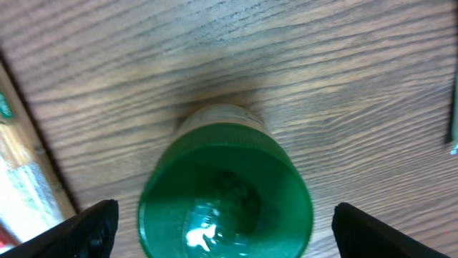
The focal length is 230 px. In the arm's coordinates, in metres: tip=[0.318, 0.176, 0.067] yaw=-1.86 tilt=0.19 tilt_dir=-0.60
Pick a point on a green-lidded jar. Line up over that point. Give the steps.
Green-lidded jar: at (225, 208)
Where the gripper would land: (226, 213)
Offset right in the picture ≈ -0.001 m
Offset up in the picture ≈ 0.011 m
Picture right, in the arm's axes = (cos(yaw), sin(yaw)) = (cos(-1.86), sin(-1.86)) = (-0.285, -0.958)
Picture up, in the arm's axes = (-sin(yaw), cos(yaw)) = (0.958, -0.285)
Move = offset right * picture right + offset up * picture up = -0.001 * (-0.285, -0.958) + 0.011 * (0.958, -0.285) = (0.011, -0.002) m
Goal = tip + move = (0.318, 0.176) + (0.011, -0.002) = (0.329, 0.174) m
Length of the move = sqrt(0.011^2 + (-0.002)^2) = 0.011 m
Lined up already (within 0.02 m)? 0.011 < 0.02, so yes
